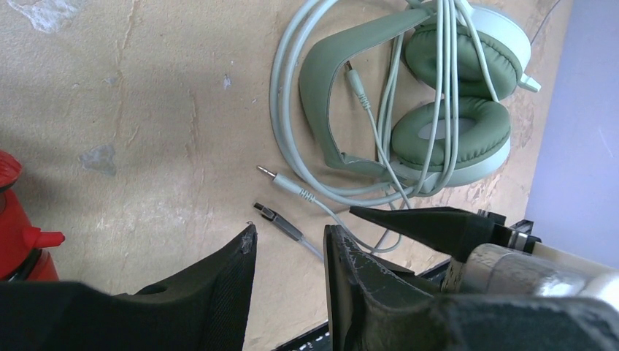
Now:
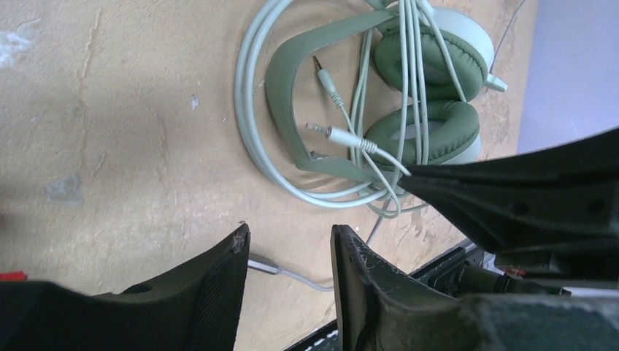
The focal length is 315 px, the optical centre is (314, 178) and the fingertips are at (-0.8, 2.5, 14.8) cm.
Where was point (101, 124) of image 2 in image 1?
[136, 96]
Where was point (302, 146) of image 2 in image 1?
[335, 150]
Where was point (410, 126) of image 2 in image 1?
[440, 122]
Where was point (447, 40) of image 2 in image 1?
[483, 42]
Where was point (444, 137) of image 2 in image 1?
[475, 139]
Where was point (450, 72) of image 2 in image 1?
[483, 72]
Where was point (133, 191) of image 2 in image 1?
[162, 166]
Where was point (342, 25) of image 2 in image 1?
[379, 27]
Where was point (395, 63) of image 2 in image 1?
[428, 60]
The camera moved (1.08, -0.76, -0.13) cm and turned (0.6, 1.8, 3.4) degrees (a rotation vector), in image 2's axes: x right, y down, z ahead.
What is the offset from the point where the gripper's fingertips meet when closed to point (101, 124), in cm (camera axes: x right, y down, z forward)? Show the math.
Same point in image 1: (136, 96)
Lens distortion: small
Corrected for the turn = (136, 96) rotated by (-0.6, -1.8, -3.4) degrees = (119, 109)
Disparity in x = 119 - 101 = 18 px
Pixels from centre = 119 - 314 = -195 px
Depth = (focal length · move right - pixels from centre · move ahead) / disparity = (315 · 1.08 - (-195) · (-0.13)) / 18 = (340.2 - 25.35) / 18 = 314.85 / 18 = 17.5 cm
Right of the camera ≈ -12.0 cm
Down from the camera ≈ -3.0 cm
Offset = (right, down, depth) - fingertips = (-12.0, -3.0, 17.5) - (-0.8, 2.5, 14.8) = (-11.2, -5.5, 2.7) cm
Is that point where the fingertips would close? no
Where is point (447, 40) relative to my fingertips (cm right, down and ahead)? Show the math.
Same point in image 1: (483, 42)
Lens distortion: small
Corrected for the turn = (483, 42) rotated by (-0.6, -1.8, -3.4) degrees = (462, 39)
Disparity in x = 462 - 447 = 15 px
Pixels from centre = 462 - 314 = 148 px
Depth = (focal length · move right - pixels from centre · move ahead) / disparity = (315 · 1.08 - 148 · (-0.13)) / 15 = (340.2 - (-19.24)) / 15 = 359.44 / 15 = 24.0 cm
Right of the camera ≈ 10.2 cm
Down from the camera ≈ -10.6 cm
Offset = (right, down, depth) - fingertips = (10.2, -10.6, 24.0) - (-0.8, 2.5, 14.8) = (11.0, -13.1, 9.2) cm
Is that point where the fingertips would close? no
